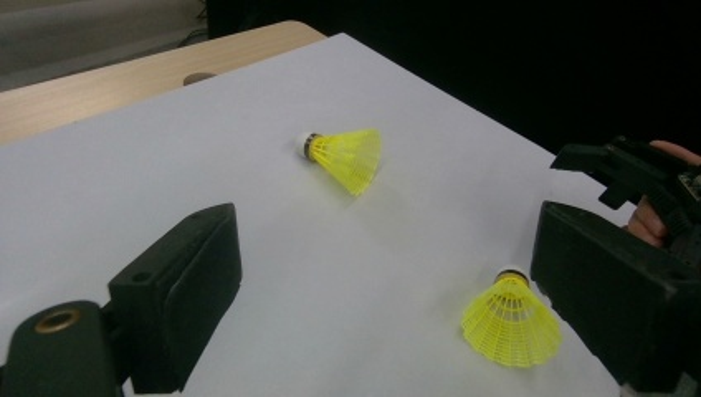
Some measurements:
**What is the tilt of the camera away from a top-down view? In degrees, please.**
~43 deg

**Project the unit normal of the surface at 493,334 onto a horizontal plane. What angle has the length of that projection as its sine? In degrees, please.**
~11 deg

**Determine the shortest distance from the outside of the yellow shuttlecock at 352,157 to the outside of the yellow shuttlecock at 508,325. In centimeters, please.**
~14.0 centimetres

